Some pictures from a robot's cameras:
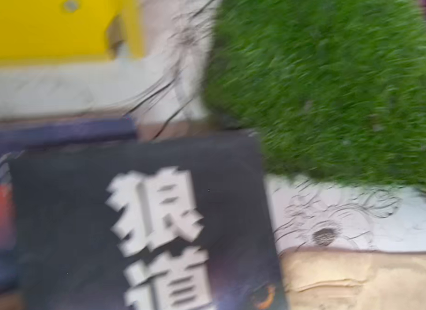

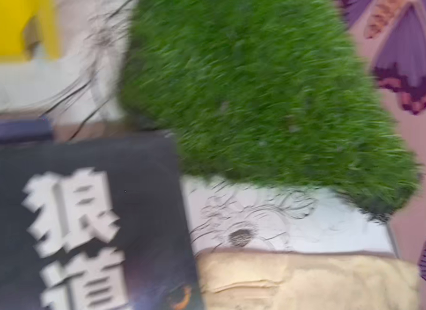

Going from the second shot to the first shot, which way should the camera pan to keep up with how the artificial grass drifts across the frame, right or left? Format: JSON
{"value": "right"}

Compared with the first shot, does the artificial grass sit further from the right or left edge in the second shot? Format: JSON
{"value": "right"}

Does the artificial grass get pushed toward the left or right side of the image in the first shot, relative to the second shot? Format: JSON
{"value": "right"}

